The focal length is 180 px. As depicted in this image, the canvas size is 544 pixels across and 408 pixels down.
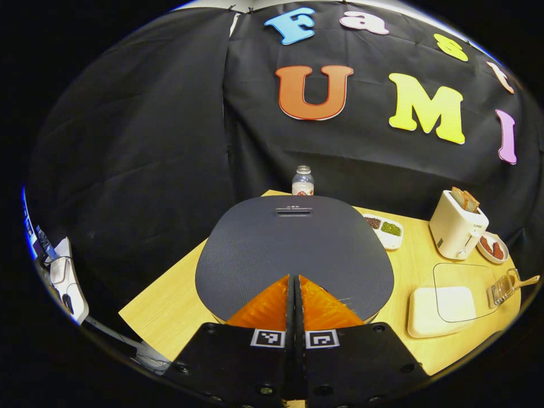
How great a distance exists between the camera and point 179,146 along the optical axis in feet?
2.15

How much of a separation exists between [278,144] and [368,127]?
1.230ft

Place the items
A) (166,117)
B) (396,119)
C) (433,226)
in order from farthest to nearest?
(166,117) → (396,119) → (433,226)

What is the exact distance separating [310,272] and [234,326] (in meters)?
0.10

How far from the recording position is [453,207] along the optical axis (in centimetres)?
29.7

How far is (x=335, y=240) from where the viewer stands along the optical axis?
18.9 centimetres

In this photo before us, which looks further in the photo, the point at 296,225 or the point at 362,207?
the point at 362,207

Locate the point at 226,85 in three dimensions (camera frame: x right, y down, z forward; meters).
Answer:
(-0.247, -0.640, 0.676)

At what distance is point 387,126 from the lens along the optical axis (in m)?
0.50

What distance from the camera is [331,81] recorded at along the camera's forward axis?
20.50 inches

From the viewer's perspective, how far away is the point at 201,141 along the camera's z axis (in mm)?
721

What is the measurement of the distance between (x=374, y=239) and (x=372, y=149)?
1.751ft

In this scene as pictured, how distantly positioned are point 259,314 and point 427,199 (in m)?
0.76

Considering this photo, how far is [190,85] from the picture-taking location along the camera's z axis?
0.56m

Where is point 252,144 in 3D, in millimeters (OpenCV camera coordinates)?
(-97, -310, 790)

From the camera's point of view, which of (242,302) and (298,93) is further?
(298,93)

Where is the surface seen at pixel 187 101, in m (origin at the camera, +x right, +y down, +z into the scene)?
(-0.379, -0.483, 0.589)

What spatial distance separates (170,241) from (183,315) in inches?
23.12

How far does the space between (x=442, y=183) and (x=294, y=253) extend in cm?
69.7

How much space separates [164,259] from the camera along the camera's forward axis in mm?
724

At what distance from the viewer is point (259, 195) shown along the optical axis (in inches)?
35.14

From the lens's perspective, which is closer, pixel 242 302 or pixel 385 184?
pixel 242 302

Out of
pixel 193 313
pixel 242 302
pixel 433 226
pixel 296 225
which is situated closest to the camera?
pixel 242 302
